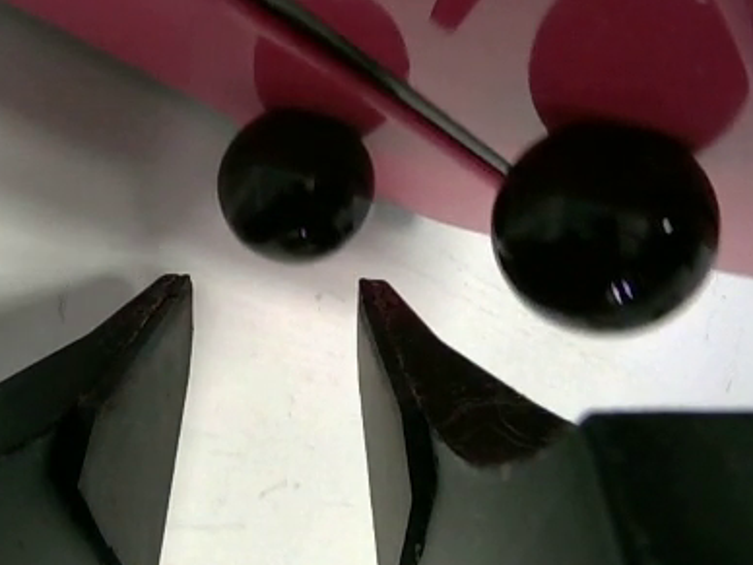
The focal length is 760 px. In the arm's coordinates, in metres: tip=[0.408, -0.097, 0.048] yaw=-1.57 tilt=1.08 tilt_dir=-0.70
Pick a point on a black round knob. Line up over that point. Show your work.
Black round knob: pixel (297, 179)
Going straight down, the gripper lands at: (167, 271)
Gap right in the image ~ -0.007 m, after correcting for the viewing angle (in raw pixels, the point is right of the landing spot)
Gap up in the image ~ 0.024 m
Image right, in the arm's axes = (cos(yaw), sin(yaw)) = (cos(-1.57), sin(-1.57)) = (0.001, -1.000)
Image up, in the arm's axes = (-sin(yaw), cos(yaw)) = (1.000, 0.001)
Move = gap right * image right + gap up * image up = -0.007 * (0.001, -1.000) + 0.024 * (1.000, 0.001) = (0.024, 0.007) m
Goal = tip + move = (0.408, -0.097) + (0.024, 0.007) = (0.432, -0.090) m
Distance to move = sqrt(0.024**2 + 0.007**2) = 0.025 m
Already lined up (within 0.02 m)? 0.025 >= 0.02, so no
